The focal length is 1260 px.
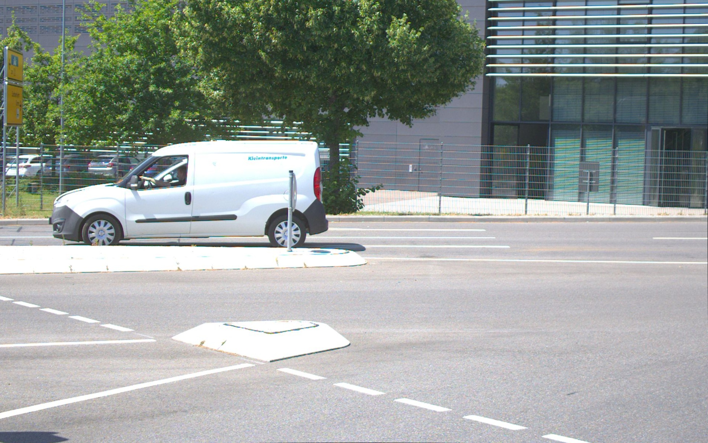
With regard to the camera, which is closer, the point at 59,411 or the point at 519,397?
the point at 59,411

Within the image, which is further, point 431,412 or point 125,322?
point 125,322

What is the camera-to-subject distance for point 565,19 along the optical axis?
177 ft

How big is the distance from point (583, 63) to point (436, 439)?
47193 millimetres

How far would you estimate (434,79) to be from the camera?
95.9 feet

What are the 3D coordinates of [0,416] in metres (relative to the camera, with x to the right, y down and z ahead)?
(-2.29, 1.29, 8.23)

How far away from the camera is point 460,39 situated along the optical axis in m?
32.7

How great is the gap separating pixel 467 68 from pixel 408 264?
12.0 metres

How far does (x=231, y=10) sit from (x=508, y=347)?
18.7 meters

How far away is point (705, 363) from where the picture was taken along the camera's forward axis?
436 inches

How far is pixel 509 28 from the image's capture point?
54.6m

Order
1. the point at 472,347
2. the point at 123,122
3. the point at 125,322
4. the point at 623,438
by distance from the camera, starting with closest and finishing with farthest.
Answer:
the point at 623,438 → the point at 472,347 → the point at 125,322 → the point at 123,122

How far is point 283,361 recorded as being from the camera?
1046 centimetres

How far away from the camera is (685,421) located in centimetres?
853

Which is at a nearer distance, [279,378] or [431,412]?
[431,412]

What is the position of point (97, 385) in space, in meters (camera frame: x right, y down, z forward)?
(-1.89, 1.24, 9.40)

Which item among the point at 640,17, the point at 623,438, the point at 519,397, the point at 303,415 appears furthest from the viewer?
the point at 640,17

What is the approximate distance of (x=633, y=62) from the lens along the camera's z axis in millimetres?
52468

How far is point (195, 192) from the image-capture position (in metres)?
21.0

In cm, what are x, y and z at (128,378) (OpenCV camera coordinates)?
(-174, 125, 983)

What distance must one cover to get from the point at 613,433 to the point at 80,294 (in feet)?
28.1

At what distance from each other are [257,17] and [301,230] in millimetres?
9591

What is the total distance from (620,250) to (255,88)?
10976mm
